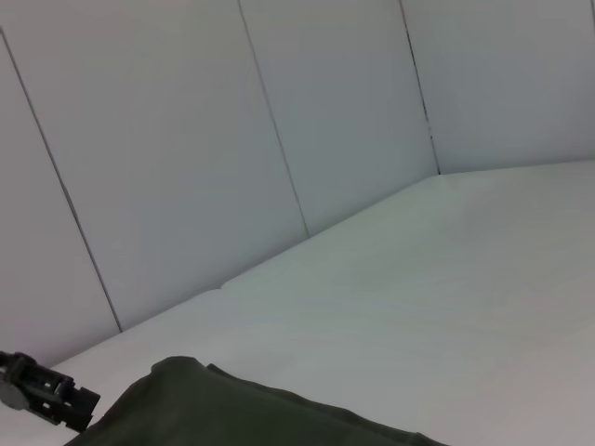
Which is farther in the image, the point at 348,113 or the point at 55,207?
the point at 348,113

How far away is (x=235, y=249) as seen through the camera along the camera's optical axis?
987mm

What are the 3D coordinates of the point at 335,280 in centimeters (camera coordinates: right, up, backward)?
(4.5, -7.7, -79.2)

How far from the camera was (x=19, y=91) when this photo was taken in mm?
770

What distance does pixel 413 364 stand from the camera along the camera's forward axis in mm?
503

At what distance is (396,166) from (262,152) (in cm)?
34.3

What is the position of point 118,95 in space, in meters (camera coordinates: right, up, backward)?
(-0.278, 0.197, -0.855)

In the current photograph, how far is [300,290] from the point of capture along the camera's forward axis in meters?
0.79

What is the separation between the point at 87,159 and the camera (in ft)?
2.72

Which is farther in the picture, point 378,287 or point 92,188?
point 92,188

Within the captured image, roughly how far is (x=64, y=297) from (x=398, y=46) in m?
0.83

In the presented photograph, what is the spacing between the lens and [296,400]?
0.50 metres

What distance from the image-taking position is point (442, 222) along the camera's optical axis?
2.968 feet

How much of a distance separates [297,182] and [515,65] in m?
0.45

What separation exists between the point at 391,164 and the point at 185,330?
0.63 meters

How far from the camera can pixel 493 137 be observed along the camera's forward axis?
3.729ft

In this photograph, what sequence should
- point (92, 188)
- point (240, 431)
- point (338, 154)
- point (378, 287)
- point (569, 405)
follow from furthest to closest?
1. point (338, 154)
2. point (92, 188)
3. point (378, 287)
4. point (240, 431)
5. point (569, 405)

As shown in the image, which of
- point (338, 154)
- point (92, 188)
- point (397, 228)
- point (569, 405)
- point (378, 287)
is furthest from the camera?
point (338, 154)

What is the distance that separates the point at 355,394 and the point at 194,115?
599mm

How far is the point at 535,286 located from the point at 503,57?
61.7 centimetres

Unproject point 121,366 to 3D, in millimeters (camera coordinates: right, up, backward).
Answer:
(-228, -177, -713)

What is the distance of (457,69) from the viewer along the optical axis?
1.15m
